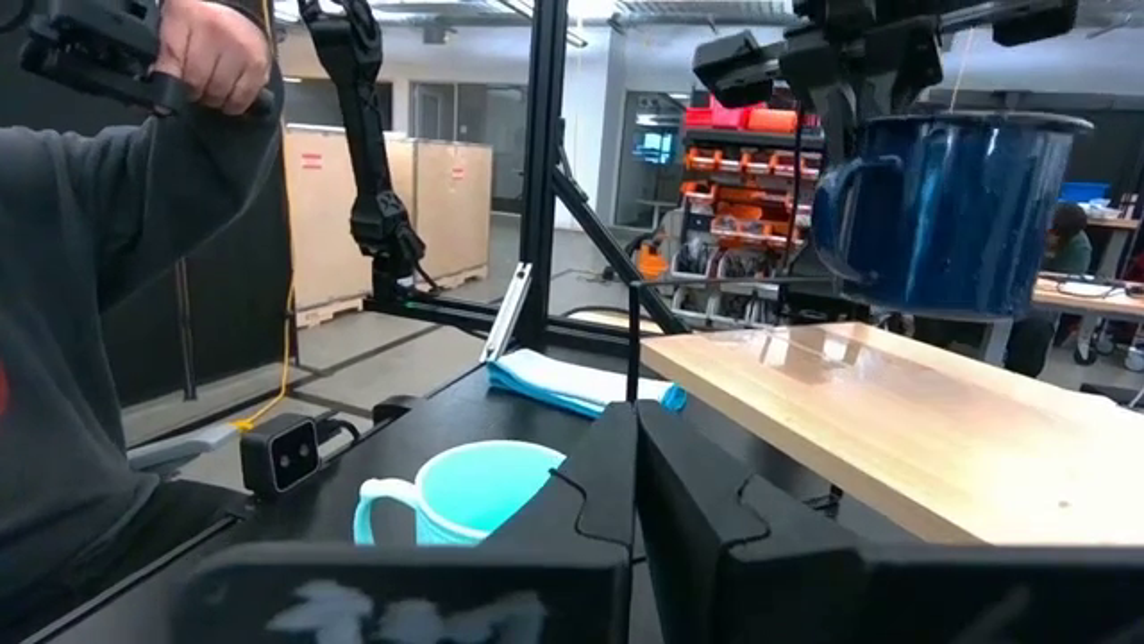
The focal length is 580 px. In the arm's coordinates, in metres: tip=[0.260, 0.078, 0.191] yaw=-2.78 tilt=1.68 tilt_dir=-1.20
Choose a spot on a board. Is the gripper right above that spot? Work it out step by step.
Board: at (894, 412)
Going straight down, the gripper lands: below the picture
Error right in the picture ≈ 0.142 m
Error up in the picture ≈ 0.149 m
Picture right, in the arm's axes = (cos(yaw), sin(yaw)) = (cos(-2.78), sin(-2.78)) = (-0.935, -0.354)
Picture up, in the arm's axes = (-sin(yaw), cos(yaw)) = (0.354, -0.935)
Move = error right · picture right + error up · picture up = 0.142 · (-0.935, -0.354) + 0.149 · (0.354, -0.935) = (-0.080, -0.190) m
Target = tip + move = (0.260, 0.078) + (-0.080, -0.190) = (0.180, -0.112) m
Length of the move = √((-0.080)² + (-0.190)²) = 0.206 m
Lined up (within 0.02 m)? 0.206 ≥ 0.02, so no
